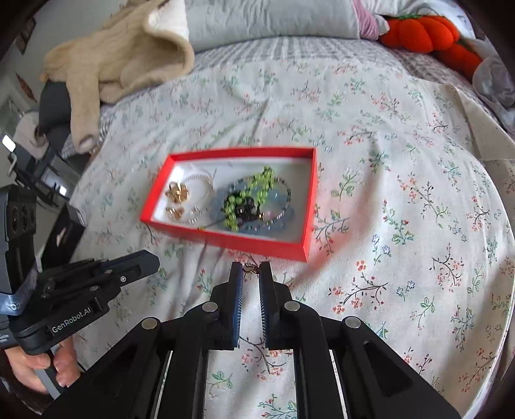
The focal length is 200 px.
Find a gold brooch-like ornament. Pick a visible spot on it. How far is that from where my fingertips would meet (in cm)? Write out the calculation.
Where the fingertips would meet: at (253, 272), depth ≈ 12.9 cm
Gold brooch-like ornament: at (177, 192), depth ≈ 21.8 cm
Ahead = object depth - fingertip depth = 21.8 - 12.9 = 8.9 cm
Right of the fingertips ≈ -8.7 cm
Down from the fingertips ≈ -6.6 cm
Total distance = √(ahead² + right² + down²) = √(8.9² + (-8.7)² + (-6.6)²) = 14.1 cm
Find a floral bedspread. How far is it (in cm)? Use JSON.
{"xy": [414, 250], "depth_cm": 15.3}
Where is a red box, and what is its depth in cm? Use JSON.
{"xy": [244, 242], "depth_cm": 16.8}
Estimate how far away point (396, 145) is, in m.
0.205
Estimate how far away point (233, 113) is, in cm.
35.2
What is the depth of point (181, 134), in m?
0.350
